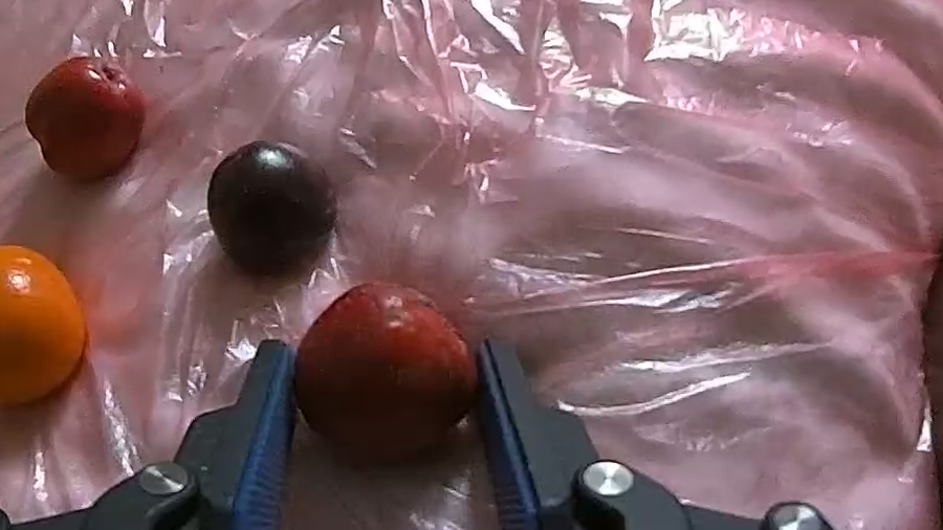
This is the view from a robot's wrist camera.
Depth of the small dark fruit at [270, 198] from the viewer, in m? Approximately 0.13 m.
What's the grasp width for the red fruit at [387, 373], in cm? Close to 3 cm.
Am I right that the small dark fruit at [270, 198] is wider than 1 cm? yep
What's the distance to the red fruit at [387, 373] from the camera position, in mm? The depth is 102 mm.
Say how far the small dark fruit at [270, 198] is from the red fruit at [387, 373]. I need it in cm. Roughly 5 cm.
